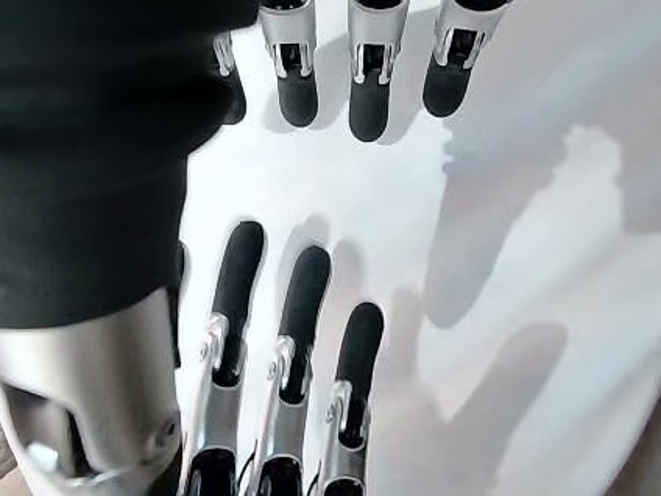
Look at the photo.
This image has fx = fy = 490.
1. Give me the range from the camera to the point at (158, 395). In metres, please. Round it.
~0.08 m
2. What's the distance from my viewpoint to the point at (293, 401), in metres? Round it.
~0.17 m
3. 0.5 m — is the point at (653, 88) closer than that to the camera?
yes
4. Say whether the point at (192, 70) sits closer to the lens than the point at (413, 200) does.
yes
5. i need the depth for the point at (590, 275)
In metres, please. Round it.
~0.22 m
6. Give me the range from the camera to the point at (72, 228). In metres, please. Round it.
~0.06 m
7. Distance from the point at (192, 70) to the point at (590, 275), in metres? Round it.
~0.20 m
